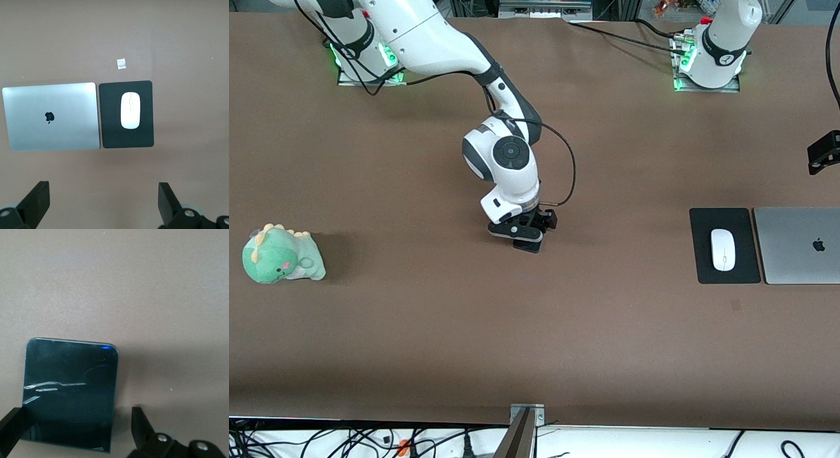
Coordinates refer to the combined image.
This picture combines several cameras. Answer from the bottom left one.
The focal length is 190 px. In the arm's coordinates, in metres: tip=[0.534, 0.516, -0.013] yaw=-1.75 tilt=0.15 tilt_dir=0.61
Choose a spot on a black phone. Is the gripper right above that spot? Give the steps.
Black phone: at (71, 387)
Where the gripper would land: (79, 411)
Offset right in the image ≈ -0.003 m
Offset up in the image ≈ 0.027 m
Image right, in the arm's axes = (cos(yaw), sin(yaw)) = (cos(-1.75), sin(-1.75)) = (-0.178, -0.984)
Image up, in the arm's axes = (-sin(yaw), cos(yaw)) = (0.984, -0.178)
Move = offset right × image right + offset up × image up = -0.003 × (-0.178, -0.984) + 0.027 × (0.984, -0.178) = (0.027, -0.002) m
Target = tip + move = (0.534, 0.516) + (0.027, -0.002) = (0.561, 0.514) m
Distance to move = √(0.027² + (-0.002)²) = 0.027 m
Lined up (within 0.02 m)? 0.027 ≥ 0.02, so no
